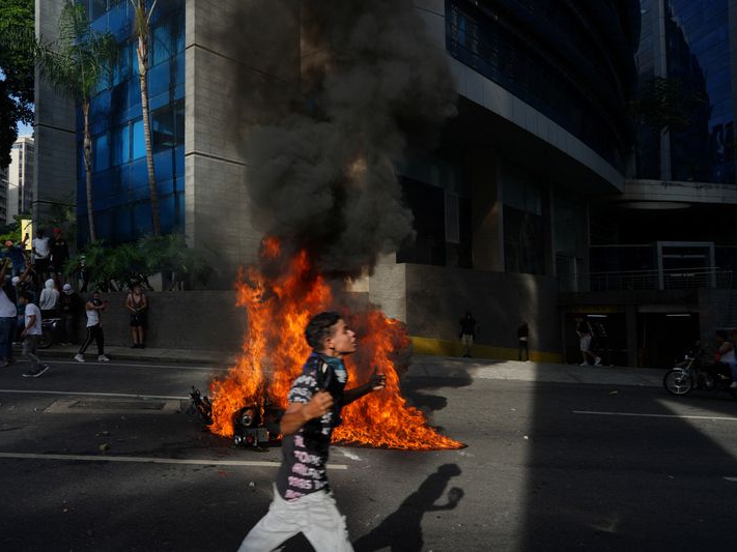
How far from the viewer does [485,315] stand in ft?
66.1

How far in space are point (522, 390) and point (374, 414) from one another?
16.8 ft

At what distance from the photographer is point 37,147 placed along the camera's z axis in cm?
2194

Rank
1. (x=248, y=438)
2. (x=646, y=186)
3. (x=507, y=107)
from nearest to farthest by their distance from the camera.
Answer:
(x=248, y=438)
(x=507, y=107)
(x=646, y=186)

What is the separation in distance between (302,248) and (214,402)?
2.55 meters

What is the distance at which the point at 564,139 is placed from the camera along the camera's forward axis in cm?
2436

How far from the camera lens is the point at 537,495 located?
491cm

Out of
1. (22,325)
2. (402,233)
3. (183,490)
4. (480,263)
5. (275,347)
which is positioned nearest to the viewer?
(183,490)

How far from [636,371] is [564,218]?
17.3 meters

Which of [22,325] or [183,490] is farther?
[22,325]

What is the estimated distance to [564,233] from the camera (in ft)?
102

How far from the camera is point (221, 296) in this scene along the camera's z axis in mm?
13988

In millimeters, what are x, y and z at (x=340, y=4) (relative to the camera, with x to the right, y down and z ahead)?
(-444, -4289, 8912)

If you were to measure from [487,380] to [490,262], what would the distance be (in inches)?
493

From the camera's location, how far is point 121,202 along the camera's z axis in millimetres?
19773

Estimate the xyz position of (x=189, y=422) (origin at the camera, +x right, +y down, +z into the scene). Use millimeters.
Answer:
(-2242, 1826, 6993)

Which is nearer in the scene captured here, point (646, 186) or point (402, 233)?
point (402, 233)

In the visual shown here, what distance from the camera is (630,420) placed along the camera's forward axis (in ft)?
27.1

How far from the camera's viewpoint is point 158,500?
447 centimetres

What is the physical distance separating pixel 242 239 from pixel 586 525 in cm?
1192

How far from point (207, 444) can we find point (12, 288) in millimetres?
7006

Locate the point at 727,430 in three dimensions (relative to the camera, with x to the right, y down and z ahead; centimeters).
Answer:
(489, 211, 786)

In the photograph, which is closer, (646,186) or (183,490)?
(183,490)
